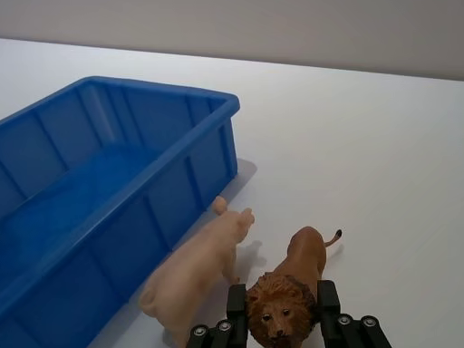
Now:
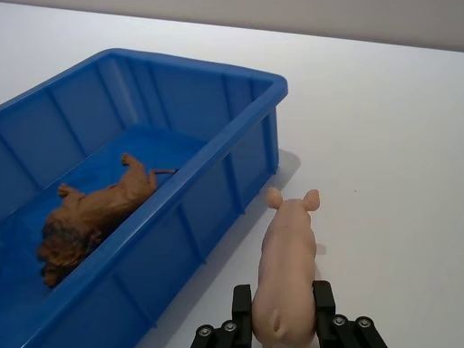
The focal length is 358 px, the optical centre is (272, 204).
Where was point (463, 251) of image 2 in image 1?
[387, 232]
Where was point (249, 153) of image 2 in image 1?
[208, 159]
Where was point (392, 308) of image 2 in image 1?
hidden
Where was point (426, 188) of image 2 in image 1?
[361, 185]
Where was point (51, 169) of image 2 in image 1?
[35, 180]
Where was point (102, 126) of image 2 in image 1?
[82, 143]
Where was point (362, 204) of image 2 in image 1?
[307, 200]
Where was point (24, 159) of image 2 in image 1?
[11, 172]
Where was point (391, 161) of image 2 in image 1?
[334, 165]
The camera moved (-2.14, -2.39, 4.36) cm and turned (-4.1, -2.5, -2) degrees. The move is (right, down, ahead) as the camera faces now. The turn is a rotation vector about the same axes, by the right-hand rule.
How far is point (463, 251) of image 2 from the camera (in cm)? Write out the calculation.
Same point in image 1: (387, 232)
Lens distortion: small
With the camera's turn undone = (387, 232) rotated by (4.1, 2.5, 2) degrees = (403, 211)
Disparity in x = 403 - 463 = -60 px
Pixels from centre = 403 - 272 = 131 px
Depth = (focal length × move right - pixels from centre × move ahead) / disparity = (358 × (-2.14) - 131 × 4.36) / (-60) = (-766.12 - 571.16) / (-60) = -1337.28 / (-60) = 22.3 cm
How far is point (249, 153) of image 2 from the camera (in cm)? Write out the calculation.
Same point in image 1: (208, 159)
Lens distortion: small
With the camera's turn undone = (208, 159) rotated by (4.1, 2.5, 2) degrees = (225, 131)
Disparity in x = 225 - 249 = -24 px
Pixels from centre = 225 - 272 = -47 px
Depth = (focal length × move right - pixels from centre × move ahead) / disparity = (358 × (-2.14) - (-47) × 4.36) / (-24) = (-766.12 - (-204.92)) / (-24) = -561.2 / (-24) = 23.4 cm
